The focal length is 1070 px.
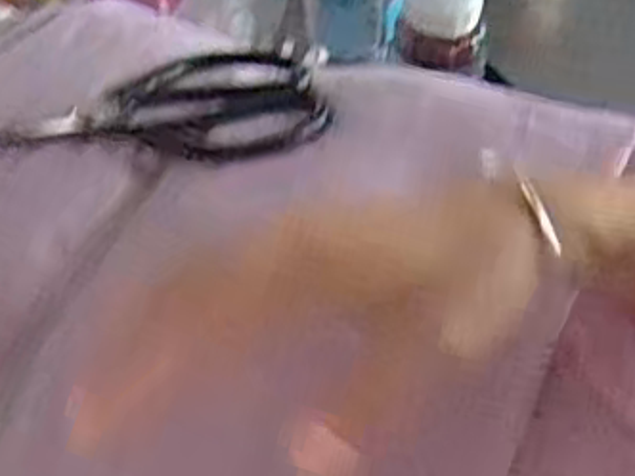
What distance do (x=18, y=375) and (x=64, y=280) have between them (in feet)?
0.152

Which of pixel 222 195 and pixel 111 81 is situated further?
pixel 111 81

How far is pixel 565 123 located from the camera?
0.523 metres

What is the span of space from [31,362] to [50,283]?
0.036m

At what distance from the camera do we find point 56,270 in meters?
0.494

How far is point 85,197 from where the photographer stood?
50.5cm

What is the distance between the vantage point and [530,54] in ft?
3.812

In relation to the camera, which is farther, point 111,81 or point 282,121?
point 111,81

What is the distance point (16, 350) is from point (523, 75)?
83.1 cm

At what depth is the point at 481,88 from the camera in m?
0.542

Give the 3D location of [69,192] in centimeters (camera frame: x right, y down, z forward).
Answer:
(-11.3, -2.2, 50.4)

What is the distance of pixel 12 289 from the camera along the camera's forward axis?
1.610 ft

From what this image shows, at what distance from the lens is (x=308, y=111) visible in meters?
0.533

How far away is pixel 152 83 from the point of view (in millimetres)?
568

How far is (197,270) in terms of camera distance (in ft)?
1.565

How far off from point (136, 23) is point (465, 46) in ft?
1.041

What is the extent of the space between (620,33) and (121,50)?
68.7 cm

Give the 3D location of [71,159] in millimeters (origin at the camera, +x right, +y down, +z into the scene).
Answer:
(-115, -37, 517)

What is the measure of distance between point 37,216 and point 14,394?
0.261 feet

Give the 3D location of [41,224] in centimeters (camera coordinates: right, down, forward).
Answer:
(-12.2, -0.7, 49.4)
